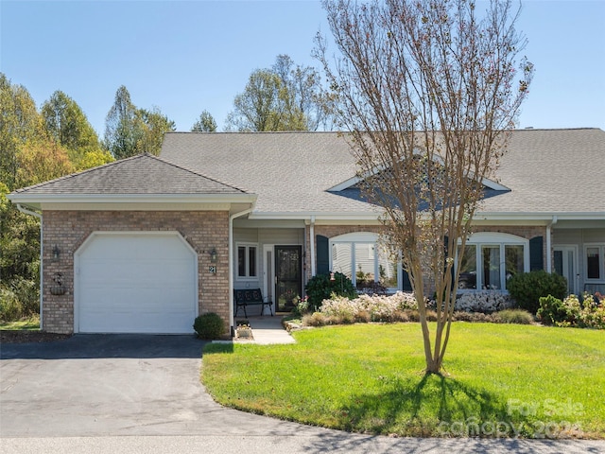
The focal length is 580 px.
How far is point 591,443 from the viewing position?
6004 mm

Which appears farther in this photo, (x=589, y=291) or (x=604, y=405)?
(x=589, y=291)

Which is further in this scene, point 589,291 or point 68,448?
point 589,291

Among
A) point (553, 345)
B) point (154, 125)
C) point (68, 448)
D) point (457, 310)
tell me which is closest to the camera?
point (68, 448)

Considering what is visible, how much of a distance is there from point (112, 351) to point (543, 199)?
13.0 m

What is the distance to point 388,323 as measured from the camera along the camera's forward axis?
14.2m

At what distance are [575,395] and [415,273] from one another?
259 cm

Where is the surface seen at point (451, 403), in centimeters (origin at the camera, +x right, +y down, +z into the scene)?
(182, 215, 712)

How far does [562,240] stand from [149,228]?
12.7 metres

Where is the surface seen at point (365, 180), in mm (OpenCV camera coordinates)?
(940, -700, 8727)

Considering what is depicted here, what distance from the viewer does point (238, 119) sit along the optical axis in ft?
126

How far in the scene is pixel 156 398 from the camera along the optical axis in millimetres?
7676

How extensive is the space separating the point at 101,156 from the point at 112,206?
18529 mm

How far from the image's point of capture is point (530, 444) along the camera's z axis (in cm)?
600

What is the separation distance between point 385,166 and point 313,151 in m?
13.0

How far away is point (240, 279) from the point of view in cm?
1738

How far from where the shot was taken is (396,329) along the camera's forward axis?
13039mm

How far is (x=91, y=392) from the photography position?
7918mm

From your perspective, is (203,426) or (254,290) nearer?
(203,426)

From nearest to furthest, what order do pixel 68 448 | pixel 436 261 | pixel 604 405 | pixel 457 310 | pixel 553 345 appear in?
1. pixel 68 448
2. pixel 604 405
3. pixel 436 261
4. pixel 553 345
5. pixel 457 310

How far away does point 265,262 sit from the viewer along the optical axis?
17719 mm

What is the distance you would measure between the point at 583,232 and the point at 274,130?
73.0 ft

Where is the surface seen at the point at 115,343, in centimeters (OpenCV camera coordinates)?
(-360, 225, 1124)
